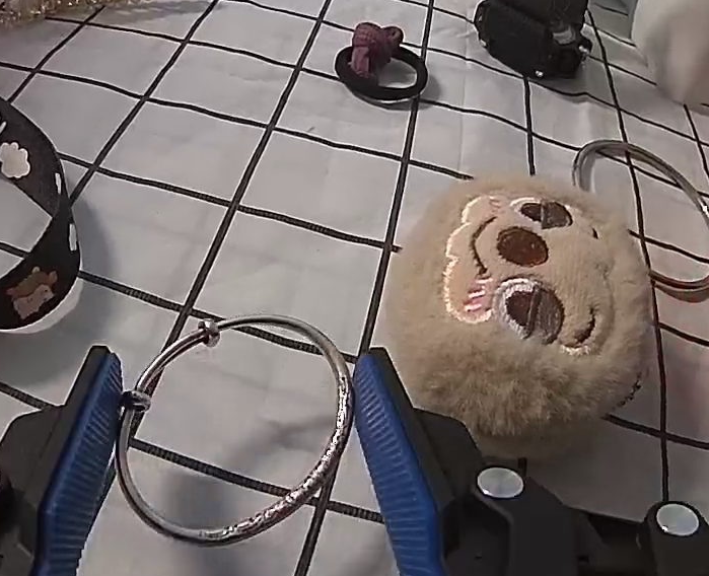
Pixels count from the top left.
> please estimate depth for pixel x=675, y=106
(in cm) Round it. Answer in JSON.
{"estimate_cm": 27}
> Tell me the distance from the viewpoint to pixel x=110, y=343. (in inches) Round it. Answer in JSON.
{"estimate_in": 6}
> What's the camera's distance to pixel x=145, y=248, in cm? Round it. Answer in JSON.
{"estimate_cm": 17}
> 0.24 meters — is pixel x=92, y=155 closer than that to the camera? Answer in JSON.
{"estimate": true}
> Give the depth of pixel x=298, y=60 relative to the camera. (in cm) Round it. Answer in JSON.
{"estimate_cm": 23}
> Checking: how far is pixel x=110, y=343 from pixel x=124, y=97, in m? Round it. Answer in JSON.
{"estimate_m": 0.10}
